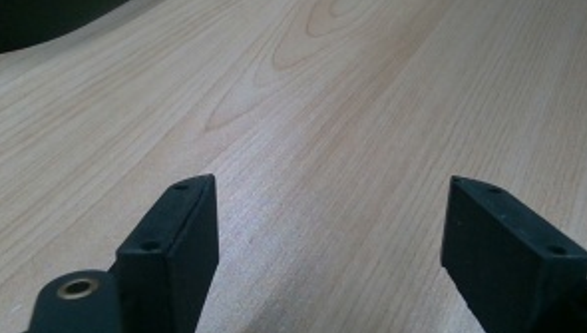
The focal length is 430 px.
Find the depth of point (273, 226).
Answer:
Its depth is about 5.5 inches.
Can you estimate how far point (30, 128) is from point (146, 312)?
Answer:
That's roughly 5.0 inches.
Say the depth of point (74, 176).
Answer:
About 5.9 inches from the camera.
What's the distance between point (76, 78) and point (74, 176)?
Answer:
That's roughly 2.2 inches.
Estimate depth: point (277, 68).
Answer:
I'd say 7.5 inches.
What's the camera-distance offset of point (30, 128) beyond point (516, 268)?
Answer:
Close to 3.6 inches.
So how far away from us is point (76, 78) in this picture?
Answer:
The camera is 7.2 inches from point (76, 78).
